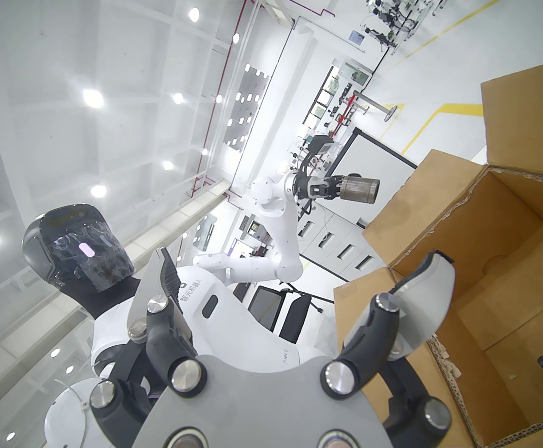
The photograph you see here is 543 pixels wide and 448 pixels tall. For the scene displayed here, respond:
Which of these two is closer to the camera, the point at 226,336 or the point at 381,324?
the point at 381,324

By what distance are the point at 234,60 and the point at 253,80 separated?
609 millimetres

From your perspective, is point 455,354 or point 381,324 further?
point 455,354

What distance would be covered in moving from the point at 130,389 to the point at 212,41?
18.623 ft

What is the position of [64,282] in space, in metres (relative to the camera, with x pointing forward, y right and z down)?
(0.422, -0.423, 0.114)

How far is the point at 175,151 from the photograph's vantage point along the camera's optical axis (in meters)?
4.641

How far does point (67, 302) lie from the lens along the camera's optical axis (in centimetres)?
311.0

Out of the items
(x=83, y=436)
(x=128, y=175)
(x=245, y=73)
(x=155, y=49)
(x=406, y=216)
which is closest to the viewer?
(x=83, y=436)

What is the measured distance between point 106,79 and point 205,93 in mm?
2168

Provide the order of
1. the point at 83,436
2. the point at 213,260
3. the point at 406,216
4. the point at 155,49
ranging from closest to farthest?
1. the point at 83,436
2. the point at 406,216
3. the point at 213,260
4. the point at 155,49

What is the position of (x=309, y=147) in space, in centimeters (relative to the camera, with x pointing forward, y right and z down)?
(48.9, 10.0, -18.6)

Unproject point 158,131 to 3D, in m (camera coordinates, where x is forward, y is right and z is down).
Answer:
(4.108, -2.191, -1.920)

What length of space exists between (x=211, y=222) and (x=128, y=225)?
210.5 centimetres

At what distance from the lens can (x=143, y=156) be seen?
13.420ft

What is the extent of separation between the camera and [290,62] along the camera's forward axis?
15.649 feet

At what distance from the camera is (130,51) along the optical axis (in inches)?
116.65

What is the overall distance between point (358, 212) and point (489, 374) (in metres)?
0.747

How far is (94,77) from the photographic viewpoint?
2749 mm

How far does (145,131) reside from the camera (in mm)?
3863

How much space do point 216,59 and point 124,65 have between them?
2.172m

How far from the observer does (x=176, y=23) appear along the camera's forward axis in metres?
3.307

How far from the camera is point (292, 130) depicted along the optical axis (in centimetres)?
542.9

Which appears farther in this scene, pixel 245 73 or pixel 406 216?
pixel 245 73
